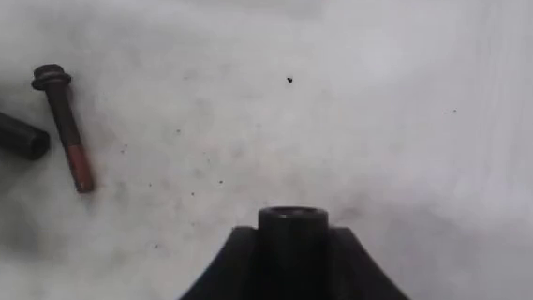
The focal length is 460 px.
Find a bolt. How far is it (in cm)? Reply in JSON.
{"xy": [52, 80], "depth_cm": 26.4}
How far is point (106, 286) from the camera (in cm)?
24.8
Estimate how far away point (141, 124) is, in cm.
27.2
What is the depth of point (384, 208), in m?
0.262
